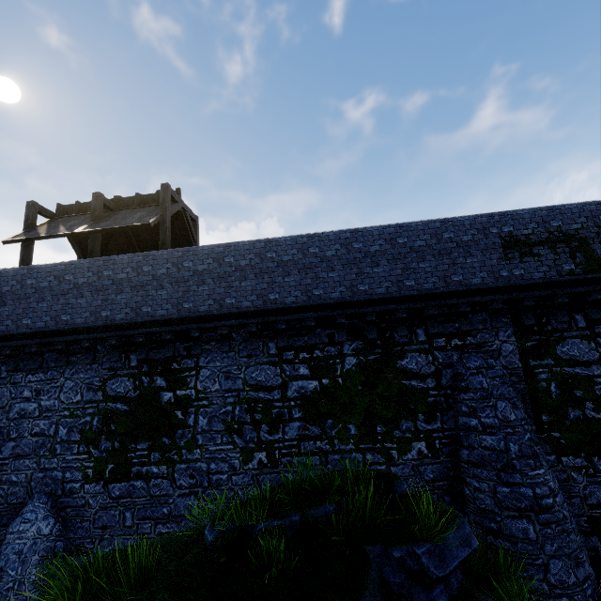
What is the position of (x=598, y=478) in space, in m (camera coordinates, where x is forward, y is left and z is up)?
(8.70, -8.64, -5.15)

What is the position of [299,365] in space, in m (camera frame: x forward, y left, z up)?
(10.12, 0.05, -2.20)

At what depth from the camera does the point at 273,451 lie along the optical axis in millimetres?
9648

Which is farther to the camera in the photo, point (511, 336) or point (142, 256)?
point (142, 256)

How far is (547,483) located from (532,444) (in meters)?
0.89

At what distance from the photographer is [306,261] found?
1032 centimetres

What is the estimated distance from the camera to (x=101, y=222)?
12.3 m

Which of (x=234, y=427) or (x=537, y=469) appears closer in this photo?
(x=537, y=469)

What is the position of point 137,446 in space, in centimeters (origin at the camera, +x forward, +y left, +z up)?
(1006, 546, -489)

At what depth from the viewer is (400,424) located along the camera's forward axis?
373 inches

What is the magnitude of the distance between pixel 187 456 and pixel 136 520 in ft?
8.06

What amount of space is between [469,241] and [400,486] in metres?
7.69

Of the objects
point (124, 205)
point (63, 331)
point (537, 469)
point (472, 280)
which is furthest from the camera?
point (124, 205)

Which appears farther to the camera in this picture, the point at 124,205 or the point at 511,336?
the point at 124,205

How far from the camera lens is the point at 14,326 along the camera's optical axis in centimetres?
1082

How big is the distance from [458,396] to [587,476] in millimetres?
4123

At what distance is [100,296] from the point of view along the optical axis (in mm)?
10750

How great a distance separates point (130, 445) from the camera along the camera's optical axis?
397 inches

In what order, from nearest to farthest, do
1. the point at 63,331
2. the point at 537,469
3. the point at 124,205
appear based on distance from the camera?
1. the point at 537,469
2. the point at 63,331
3. the point at 124,205

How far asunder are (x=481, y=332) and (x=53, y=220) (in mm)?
18218

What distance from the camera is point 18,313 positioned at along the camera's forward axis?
10.9m

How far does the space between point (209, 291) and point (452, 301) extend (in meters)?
8.06

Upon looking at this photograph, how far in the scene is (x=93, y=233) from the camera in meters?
11.4
